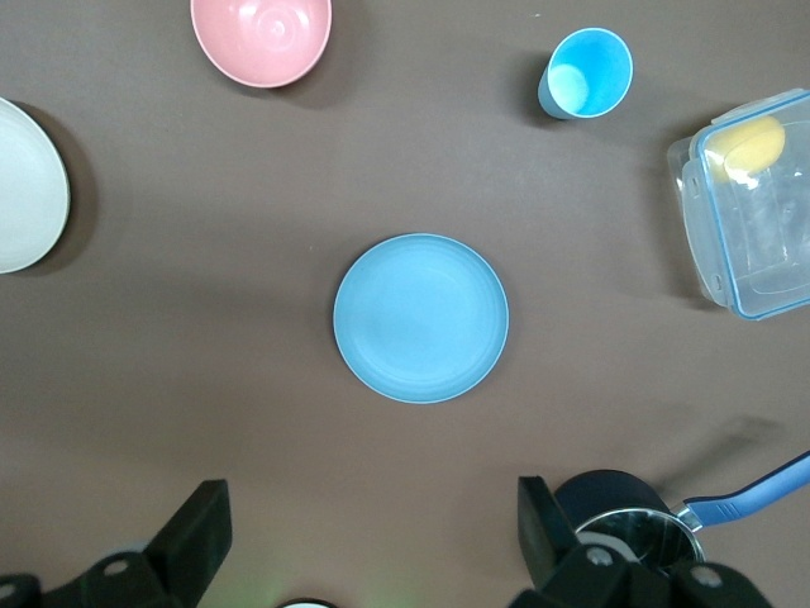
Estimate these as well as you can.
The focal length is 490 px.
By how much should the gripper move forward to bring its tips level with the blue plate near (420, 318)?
Roughly 0.42 m ahead of the tips.
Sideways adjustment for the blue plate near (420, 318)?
Close to 0.03 m to the right.
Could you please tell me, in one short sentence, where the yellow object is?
The yellow object is in the clear plastic container.
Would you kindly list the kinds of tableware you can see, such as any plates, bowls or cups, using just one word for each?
Plate, bowl, cup
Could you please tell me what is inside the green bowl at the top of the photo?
The bowl is pink, and it looks empty.
